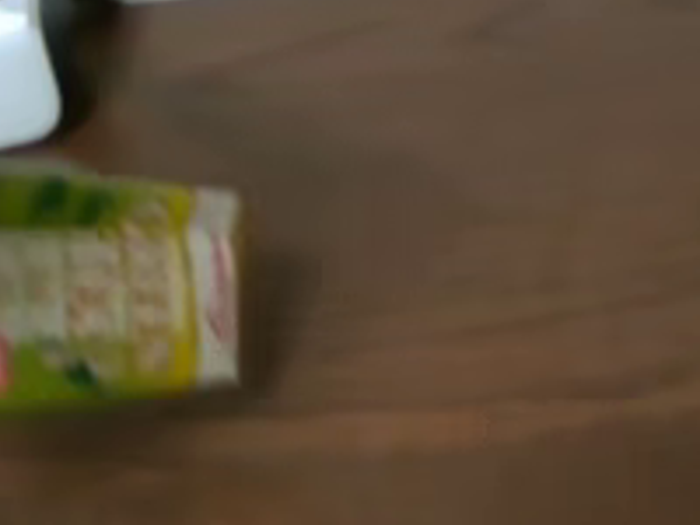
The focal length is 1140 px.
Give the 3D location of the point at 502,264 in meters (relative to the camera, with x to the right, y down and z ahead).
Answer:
(0.053, 0.000, 0.390)

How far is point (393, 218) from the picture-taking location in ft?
1.387

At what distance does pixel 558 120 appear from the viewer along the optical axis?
17.86 inches

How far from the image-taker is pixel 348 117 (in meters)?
0.487

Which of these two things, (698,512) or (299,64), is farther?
(299,64)

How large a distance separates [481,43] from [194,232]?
0.246 metres

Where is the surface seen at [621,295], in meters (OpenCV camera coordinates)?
(0.088, 0.010, 0.365)

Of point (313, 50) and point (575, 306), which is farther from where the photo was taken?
point (313, 50)

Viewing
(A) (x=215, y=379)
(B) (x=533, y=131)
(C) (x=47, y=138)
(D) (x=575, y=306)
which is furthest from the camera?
(C) (x=47, y=138)

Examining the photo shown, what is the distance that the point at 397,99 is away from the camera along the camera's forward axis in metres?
0.494

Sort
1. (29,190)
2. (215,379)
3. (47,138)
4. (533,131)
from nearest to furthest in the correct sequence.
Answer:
(29,190) → (215,379) → (533,131) → (47,138)

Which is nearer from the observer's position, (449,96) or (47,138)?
(449,96)

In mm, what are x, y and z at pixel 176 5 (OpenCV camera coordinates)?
(-94, -142, 618)

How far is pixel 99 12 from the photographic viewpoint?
62.8 centimetres

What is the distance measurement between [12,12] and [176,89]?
8.4cm

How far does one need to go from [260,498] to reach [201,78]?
0.267 metres

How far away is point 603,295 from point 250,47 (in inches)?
10.21

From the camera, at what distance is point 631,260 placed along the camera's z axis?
0.378 m

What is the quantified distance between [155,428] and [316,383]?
51mm

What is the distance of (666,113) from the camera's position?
44.4 centimetres

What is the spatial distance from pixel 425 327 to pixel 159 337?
101mm

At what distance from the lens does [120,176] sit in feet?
1.590

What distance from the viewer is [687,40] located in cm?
48.6
